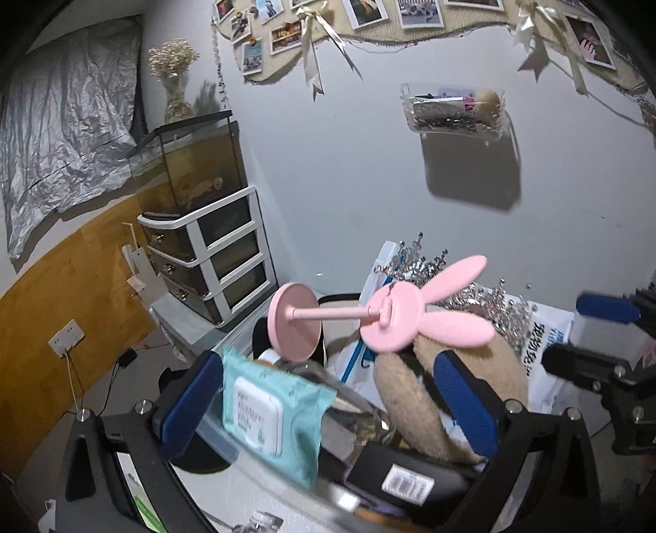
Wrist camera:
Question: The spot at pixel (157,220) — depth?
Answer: 48.9 centimeters from the camera.

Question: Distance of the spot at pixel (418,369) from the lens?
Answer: Roughly 19.3 centimeters from the viewpoint.

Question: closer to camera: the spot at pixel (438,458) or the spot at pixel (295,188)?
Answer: The spot at pixel (438,458), I think.

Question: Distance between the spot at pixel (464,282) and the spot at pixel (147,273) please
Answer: About 85.8 centimeters.

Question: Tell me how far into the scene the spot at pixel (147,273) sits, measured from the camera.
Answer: 67.8 centimeters.

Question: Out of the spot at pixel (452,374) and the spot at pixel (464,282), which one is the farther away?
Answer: Looks like the spot at pixel (464,282).

